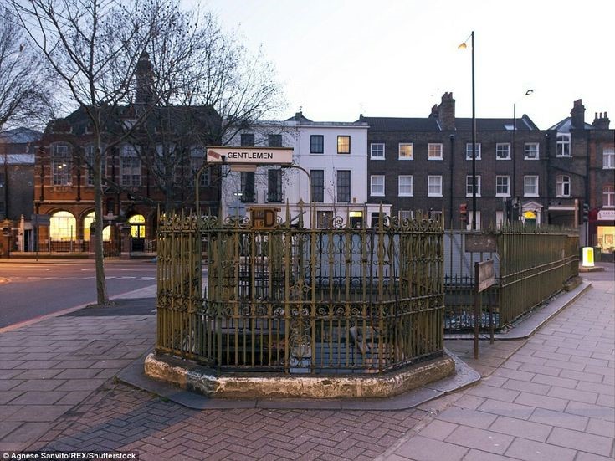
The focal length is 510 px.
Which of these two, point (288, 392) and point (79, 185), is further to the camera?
point (79, 185)

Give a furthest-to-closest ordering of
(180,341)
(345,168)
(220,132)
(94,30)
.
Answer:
(345,168) → (220,132) → (94,30) → (180,341)

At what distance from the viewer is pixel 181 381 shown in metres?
5.72

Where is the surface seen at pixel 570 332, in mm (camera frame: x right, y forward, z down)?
(4833, 9402, 1877)

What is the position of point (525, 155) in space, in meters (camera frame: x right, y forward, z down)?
(18.59, 43.52, -6.41)

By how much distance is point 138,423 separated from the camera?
190 inches

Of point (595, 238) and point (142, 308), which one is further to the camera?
point (595, 238)

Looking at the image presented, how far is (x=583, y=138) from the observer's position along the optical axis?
146 ft

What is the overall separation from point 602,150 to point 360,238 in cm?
4680

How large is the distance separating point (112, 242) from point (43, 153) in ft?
30.9

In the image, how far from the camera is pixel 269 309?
548 cm

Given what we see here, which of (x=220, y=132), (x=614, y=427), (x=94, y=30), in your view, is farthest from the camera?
(x=220, y=132)

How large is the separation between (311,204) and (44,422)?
3.32 metres

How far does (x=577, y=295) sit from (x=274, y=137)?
2709cm

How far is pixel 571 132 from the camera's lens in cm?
4429

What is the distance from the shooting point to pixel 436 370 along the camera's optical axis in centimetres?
601

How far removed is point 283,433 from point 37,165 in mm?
46683

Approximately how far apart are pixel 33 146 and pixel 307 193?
85.4 feet

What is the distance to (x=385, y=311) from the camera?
18.5ft

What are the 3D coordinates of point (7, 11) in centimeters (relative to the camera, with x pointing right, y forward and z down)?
(-719, 1228, -526)

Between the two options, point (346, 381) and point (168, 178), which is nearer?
point (346, 381)

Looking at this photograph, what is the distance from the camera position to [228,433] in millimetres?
4555

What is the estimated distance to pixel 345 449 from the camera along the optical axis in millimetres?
4250
